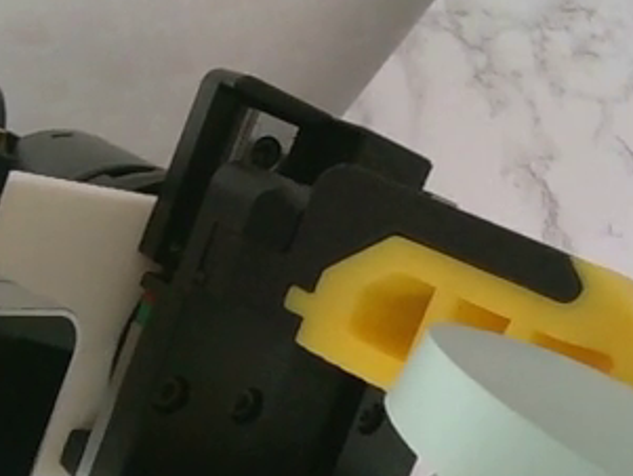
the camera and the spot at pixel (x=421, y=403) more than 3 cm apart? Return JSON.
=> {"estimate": true}
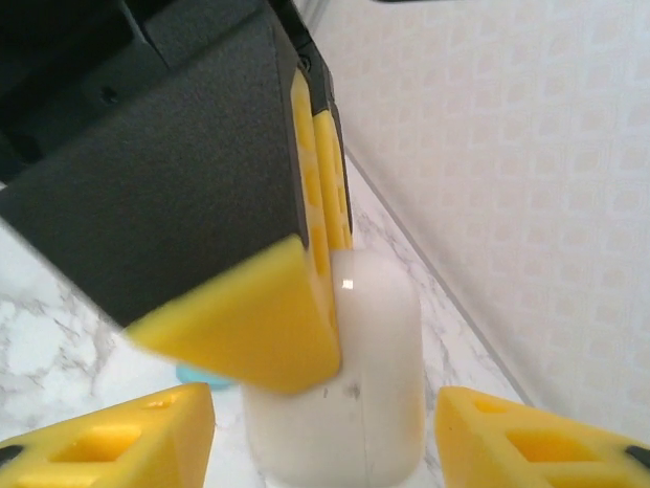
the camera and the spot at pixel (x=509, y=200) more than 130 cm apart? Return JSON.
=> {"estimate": false}
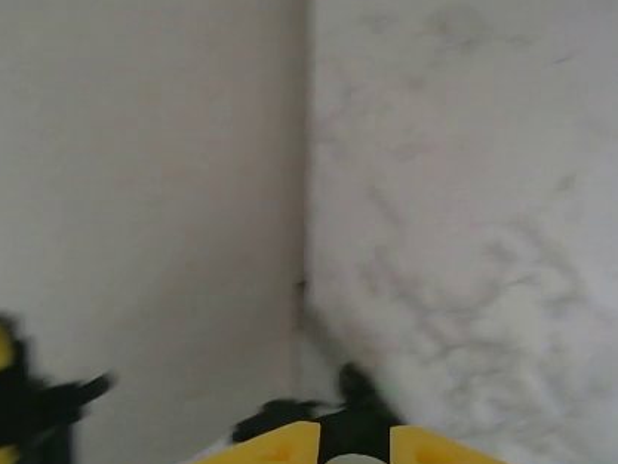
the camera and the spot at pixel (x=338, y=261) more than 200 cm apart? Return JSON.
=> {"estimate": false}
